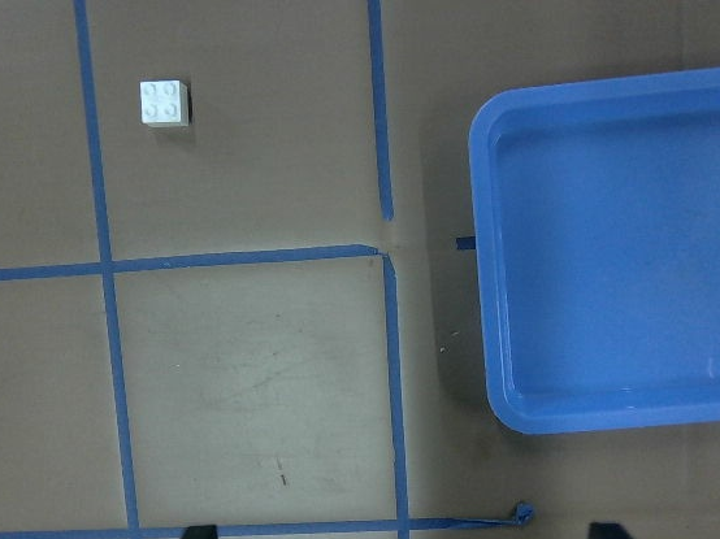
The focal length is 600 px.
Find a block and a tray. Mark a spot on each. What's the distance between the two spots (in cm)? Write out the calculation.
Block: pixel (164, 103), depth ~ 48.4 cm
Tray: pixel (493, 260), depth ~ 46.3 cm
Gap across the image ~ 28.9 cm
Depth gap = 48.4 - 46.3 = 2.1 cm
Total distance = sqrt(gap across the image**2 + depth gap**2) = sqrt(28.9**2 + 2.1**2) = 29.0 cm
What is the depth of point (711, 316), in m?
0.487
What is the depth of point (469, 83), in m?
0.483
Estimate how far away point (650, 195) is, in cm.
48.0
